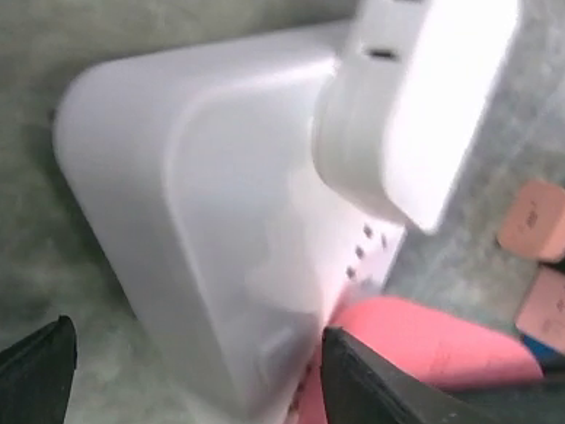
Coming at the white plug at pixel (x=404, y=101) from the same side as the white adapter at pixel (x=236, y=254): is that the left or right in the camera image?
left
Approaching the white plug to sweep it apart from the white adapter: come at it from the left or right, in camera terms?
left
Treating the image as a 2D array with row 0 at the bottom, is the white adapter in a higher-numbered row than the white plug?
no
